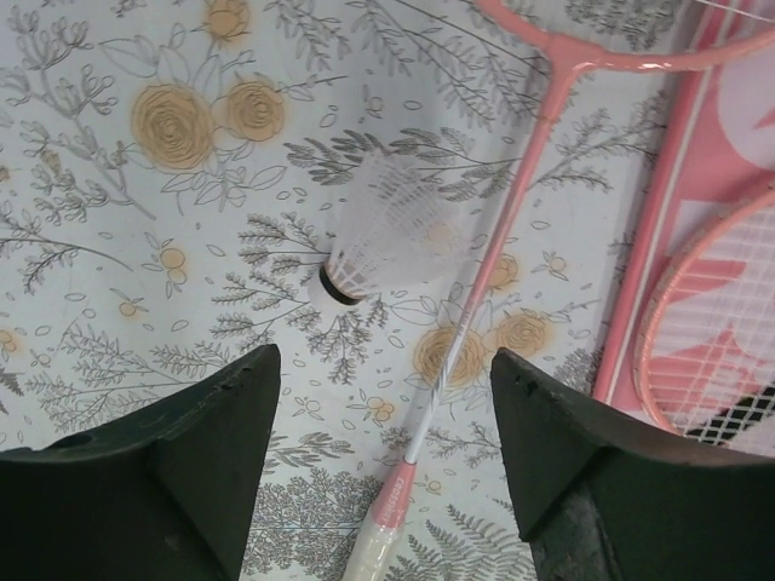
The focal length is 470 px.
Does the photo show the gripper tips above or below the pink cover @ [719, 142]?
below

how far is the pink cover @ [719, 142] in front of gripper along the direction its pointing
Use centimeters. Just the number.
10.1

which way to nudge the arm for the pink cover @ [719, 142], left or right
right

